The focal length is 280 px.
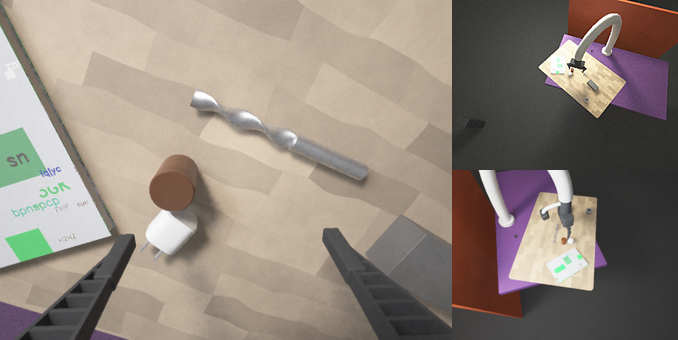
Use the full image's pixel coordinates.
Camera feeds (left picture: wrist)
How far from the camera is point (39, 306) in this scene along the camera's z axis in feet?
0.784

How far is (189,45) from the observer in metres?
0.172

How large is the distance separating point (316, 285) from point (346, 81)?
0.541 feet

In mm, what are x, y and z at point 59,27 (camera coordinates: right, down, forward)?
(-100, -85, 167)

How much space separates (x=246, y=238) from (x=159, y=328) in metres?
0.120

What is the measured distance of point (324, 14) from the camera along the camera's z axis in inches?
6.58

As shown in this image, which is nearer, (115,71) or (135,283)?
(115,71)

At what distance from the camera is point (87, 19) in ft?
0.544

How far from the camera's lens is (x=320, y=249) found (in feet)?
0.734

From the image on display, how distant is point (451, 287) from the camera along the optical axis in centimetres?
20.2

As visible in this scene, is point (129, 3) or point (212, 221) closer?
point (129, 3)

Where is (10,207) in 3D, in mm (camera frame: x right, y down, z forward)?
(-151, 26, 194)

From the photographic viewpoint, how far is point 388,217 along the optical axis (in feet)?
0.705

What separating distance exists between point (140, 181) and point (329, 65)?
15.0 cm

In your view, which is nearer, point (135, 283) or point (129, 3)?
point (129, 3)

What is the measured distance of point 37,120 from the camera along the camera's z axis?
0.572ft

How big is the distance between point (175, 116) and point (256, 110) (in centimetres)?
5.5
